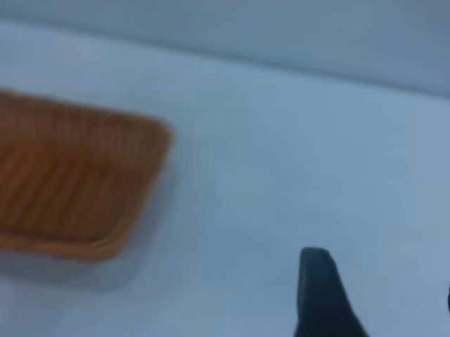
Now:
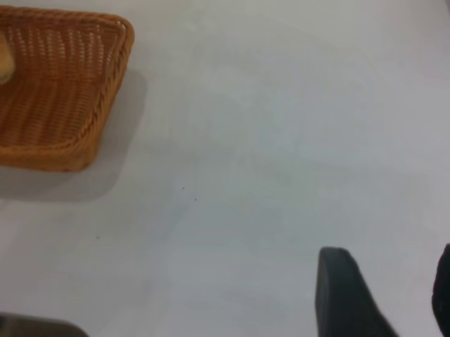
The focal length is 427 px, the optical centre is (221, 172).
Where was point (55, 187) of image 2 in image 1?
[86, 273]
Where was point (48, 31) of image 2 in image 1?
[96, 128]
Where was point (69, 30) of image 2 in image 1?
[115, 129]
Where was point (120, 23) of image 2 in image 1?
[160, 127]
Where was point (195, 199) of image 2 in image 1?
[215, 295]
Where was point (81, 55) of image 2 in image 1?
[122, 149]
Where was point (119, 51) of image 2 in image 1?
[158, 153]
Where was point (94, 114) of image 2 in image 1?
[131, 212]
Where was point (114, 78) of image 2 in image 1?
[150, 178]
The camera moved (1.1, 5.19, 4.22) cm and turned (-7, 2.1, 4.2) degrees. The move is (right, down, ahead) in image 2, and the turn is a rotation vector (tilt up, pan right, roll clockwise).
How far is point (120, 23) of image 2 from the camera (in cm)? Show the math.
In image 1: (160, 127)
Lens distortion: small
With the camera's turn undone = (160, 127) rotated by (7, -2.1, -4.2) degrees = (137, 78)
Parallax in y = 78 - 23 = 55 px
Pixels from centre = 78 - 172 = -94 px
Depth = (focal length * move down - pixels from centre * move ahead) / parallax = (427 * 5.19 - (-94) * 4.22) / 55 = (2216.13 - (-396.68)) / 55 = 2612.81 / 55 = 47.5 cm
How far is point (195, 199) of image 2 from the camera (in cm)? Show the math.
In image 1: (215, 295)
Lens distortion: small
With the camera's turn undone = (215, 295) rotated by (7, -2.1, -4.2) degrees = (207, 241)
Parallax in y = 241 - 199 = 42 px
Pixels from centre = 241 - 172 = 69 px
Depth = (focal length * move down - pixels from centre * move ahead) / parallax = (427 * 5.19 - 69 * 4.22) / 42 = (2216.13 - 291.18) / 42 = 1924.95 / 42 = 45.8 cm
